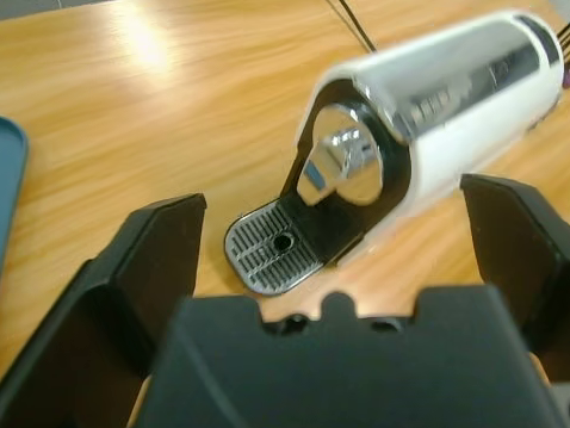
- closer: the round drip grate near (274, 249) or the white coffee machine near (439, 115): white coffee machine
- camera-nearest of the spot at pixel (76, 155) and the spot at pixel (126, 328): spot at pixel (126, 328)
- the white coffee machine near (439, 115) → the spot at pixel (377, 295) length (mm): 234
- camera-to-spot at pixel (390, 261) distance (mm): 395
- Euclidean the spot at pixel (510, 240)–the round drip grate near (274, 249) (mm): 267
